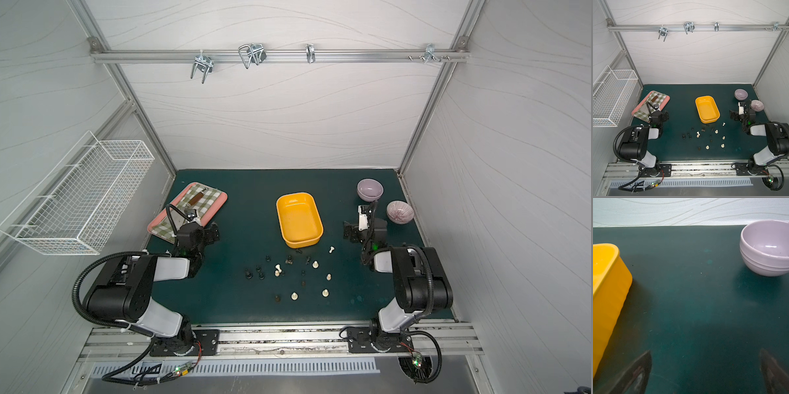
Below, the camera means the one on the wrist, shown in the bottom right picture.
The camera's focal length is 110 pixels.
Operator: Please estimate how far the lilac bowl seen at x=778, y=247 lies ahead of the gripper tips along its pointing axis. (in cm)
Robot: 19.3 centimetres
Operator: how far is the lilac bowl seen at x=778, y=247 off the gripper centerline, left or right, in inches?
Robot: Right by 6.4 inches
